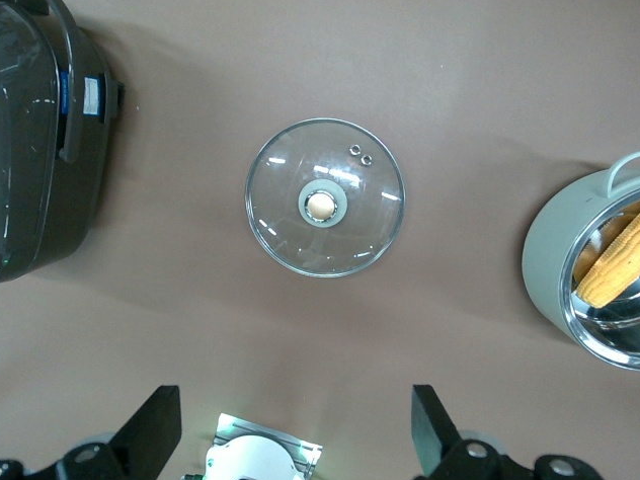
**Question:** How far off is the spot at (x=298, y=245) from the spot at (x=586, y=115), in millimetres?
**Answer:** Roughly 446 millimetres

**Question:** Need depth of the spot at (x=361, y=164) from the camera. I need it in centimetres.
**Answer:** Roughly 57.7 centimetres

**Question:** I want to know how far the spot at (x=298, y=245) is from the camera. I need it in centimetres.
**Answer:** Roughly 61.5 centimetres

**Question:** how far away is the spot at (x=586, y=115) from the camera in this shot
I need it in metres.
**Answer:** Roughly 0.534 metres

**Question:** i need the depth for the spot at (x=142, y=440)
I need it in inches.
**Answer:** Roughly 4.6 inches

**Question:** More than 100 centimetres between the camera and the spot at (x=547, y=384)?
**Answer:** No

